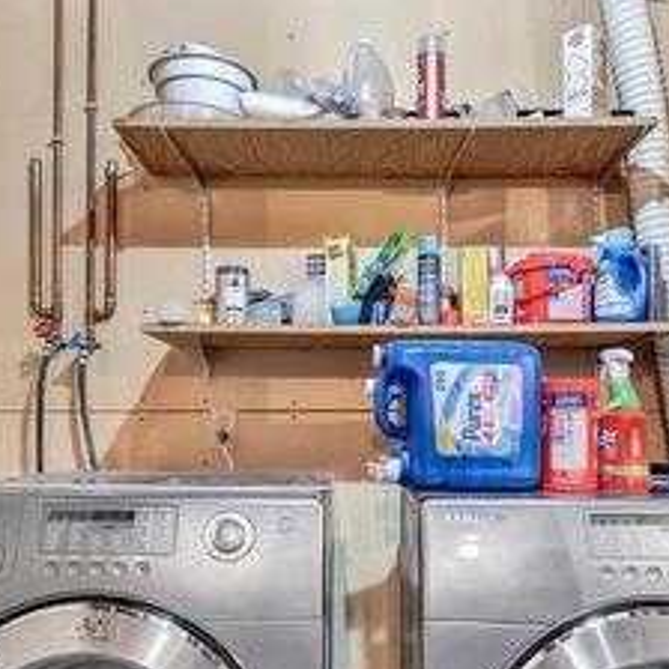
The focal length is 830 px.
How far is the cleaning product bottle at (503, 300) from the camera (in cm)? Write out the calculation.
Edge pixels: (501, 269), (502, 325)
Real size: about 13.5 cm
Size in the image = sqrt((502 - 501)^2 + (325 - 269)^2) = 56 px
Distance = focal length * real size / size in the image = 830 * 13.5 / 56 = 200.1 cm
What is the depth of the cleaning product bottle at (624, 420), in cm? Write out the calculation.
Edge pixels: (619, 347), (625, 494)
Real size: about 27.3 cm
Size in the image = sqrt((625 - 619)^2 + (494 - 347)^2) = 147 px
Distance = focal length * real size / size in the image = 830 * 27.3 / 147 = 154.1 cm
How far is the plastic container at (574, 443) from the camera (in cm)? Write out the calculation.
Edge pixels: (570, 378), (570, 494)
Real size: about 21.7 cm
Size in the image = 494 - 378 = 116 px
Distance = focal length * real size / size in the image = 830 * 21.7 / 116 = 155.3 cm
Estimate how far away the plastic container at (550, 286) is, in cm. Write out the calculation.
Edge pixels: (506, 270), (593, 269)
Real size: about 20.6 cm
Size in the image = sqrt((593 - 506)^2 + (270 - 269)^2) = 87 px
Distance = focal length * real size / size in the image = 830 * 20.6 / 87 = 196.5 cm
